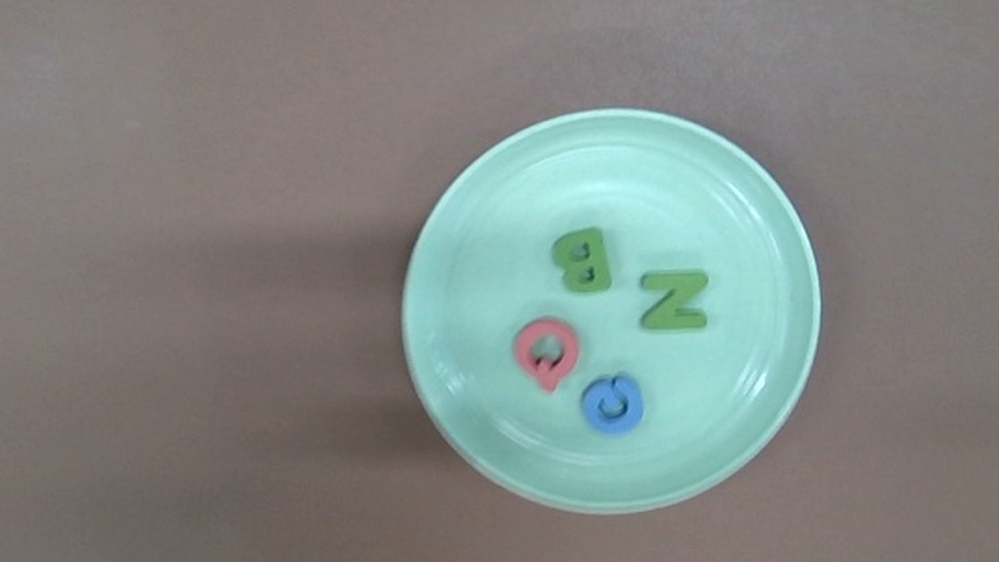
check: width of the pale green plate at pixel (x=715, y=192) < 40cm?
yes

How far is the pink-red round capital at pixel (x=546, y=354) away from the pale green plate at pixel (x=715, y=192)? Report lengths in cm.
11.3cm

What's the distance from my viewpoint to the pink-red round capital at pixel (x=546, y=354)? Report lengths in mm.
368mm

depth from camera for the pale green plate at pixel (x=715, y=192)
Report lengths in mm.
336mm

